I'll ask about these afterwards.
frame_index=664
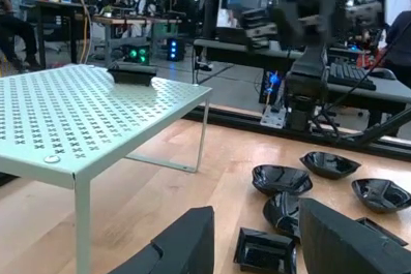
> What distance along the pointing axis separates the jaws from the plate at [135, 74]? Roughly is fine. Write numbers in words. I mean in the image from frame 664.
thirty-four centimetres
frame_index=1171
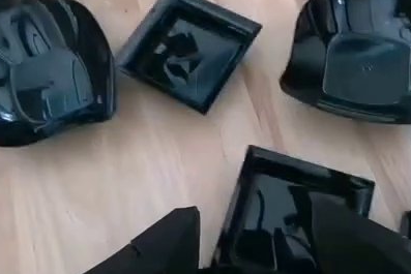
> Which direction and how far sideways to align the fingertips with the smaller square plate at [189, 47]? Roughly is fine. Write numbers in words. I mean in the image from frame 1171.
three centimetres left
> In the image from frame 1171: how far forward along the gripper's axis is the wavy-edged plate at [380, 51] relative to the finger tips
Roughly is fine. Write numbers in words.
seven centimetres
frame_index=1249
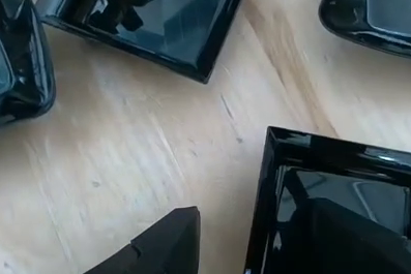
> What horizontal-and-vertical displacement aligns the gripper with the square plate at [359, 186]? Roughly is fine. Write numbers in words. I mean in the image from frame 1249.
three centimetres right, then one centimetre up
